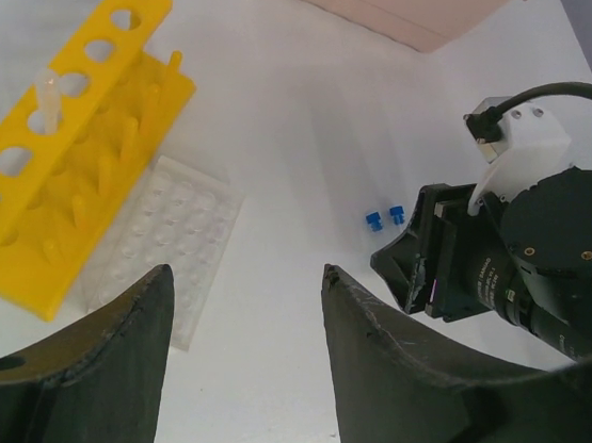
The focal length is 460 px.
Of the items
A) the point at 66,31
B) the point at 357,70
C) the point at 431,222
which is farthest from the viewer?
the point at 357,70

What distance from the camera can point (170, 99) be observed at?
39.3 centimetres

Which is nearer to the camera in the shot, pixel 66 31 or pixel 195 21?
pixel 66 31

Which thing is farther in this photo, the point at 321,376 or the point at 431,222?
the point at 321,376

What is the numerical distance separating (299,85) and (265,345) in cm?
25.5

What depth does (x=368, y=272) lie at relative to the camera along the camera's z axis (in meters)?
0.438

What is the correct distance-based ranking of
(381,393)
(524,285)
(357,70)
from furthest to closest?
(357,70), (524,285), (381,393)

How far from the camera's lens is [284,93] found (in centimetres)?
45.3

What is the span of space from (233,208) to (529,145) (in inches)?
8.96

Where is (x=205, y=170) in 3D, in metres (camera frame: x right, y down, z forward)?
(-0.081, -0.045, 0.399)

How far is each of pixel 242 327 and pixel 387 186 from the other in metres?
0.207

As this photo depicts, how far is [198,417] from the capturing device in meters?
0.344

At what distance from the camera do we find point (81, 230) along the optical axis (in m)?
0.331

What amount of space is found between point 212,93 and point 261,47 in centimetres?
7.9

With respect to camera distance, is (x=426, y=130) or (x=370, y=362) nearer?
(x=370, y=362)

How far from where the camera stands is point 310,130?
455 millimetres

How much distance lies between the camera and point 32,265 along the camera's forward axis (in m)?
0.311

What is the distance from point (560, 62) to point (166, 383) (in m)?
0.638

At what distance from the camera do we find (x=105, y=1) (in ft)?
0.996

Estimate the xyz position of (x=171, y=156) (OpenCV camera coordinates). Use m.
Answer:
(-0.109, -0.057, 0.389)

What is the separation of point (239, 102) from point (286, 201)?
0.104 m

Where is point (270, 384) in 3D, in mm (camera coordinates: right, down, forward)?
(-22, 133, 373)

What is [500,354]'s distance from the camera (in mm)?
473
